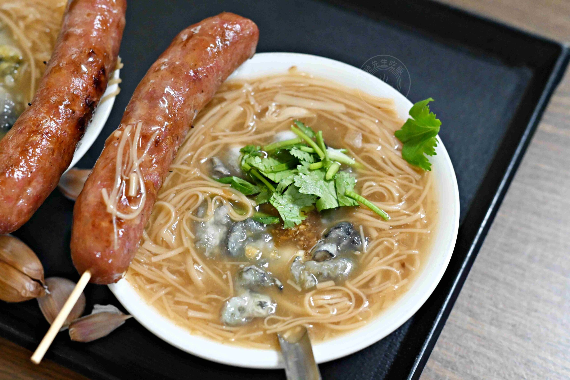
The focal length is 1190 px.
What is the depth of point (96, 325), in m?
0.53
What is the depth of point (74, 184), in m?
0.57
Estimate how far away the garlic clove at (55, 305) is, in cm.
54.2
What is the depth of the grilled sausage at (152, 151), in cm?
49.0
